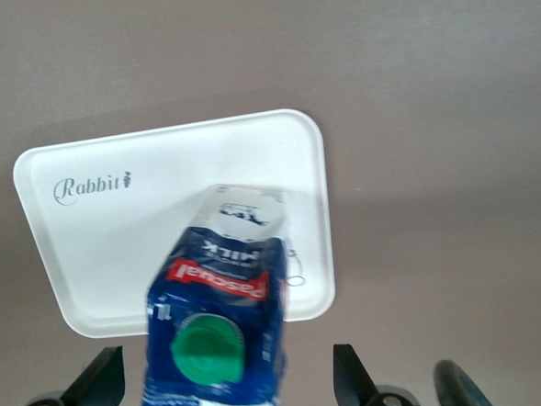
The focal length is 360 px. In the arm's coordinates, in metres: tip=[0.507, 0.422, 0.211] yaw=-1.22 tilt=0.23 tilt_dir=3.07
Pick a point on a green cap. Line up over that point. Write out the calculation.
Green cap: pixel (212, 350)
Spot straight below the gripper: (228, 351)
Gap right in the picture ≈ -0.007 m
Gap up in the picture ≈ 0.001 m
Picture right, in the arm's axes = (cos(yaw), sin(yaw)) = (cos(-1.22), sin(-1.22)) = (0.344, -0.939)
Picture up, in the arm's axes = (-sin(yaw), cos(yaw)) = (0.939, 0.344)
Move = gap right · picture right + gap up · picture up = -0.007 · (0.344, -0.939) + 0.001 · (0.939, 0.344) = (-0.001, 0.007) m
New position = tip + move = (0.507, 0.422) + (-0.001, 0.007) = (0.506, 0.429) m
Length of the move = √((-0.001)² + 0.007²) = 0.007 m
Lined up before moving (within 0.02 m)? 0.007 < 0.02, so yes
